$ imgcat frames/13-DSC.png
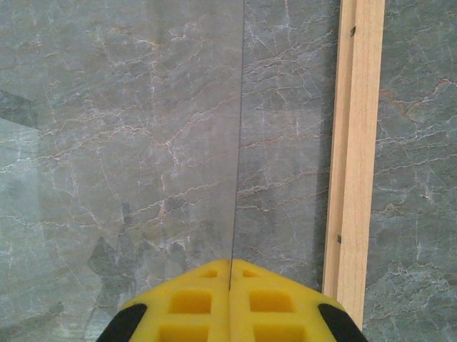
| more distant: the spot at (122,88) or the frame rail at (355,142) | spot at (122,88) |
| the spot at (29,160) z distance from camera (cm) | 20.8 |
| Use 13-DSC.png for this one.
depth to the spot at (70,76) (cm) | 20.5 |
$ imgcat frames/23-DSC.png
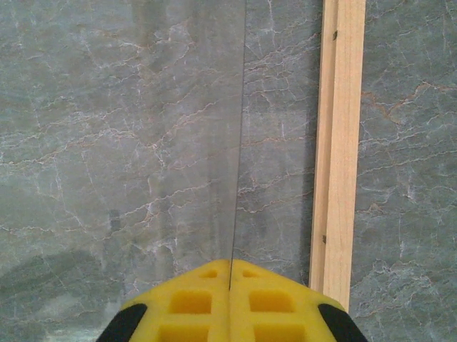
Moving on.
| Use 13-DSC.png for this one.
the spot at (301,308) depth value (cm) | 6.3 |
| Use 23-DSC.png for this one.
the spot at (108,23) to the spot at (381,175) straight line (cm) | 22.9 |
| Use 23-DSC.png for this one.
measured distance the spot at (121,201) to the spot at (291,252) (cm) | 13.1 |
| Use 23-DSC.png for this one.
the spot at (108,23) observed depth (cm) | 20.2 |
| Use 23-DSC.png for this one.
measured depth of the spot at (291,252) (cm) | 20.6 |
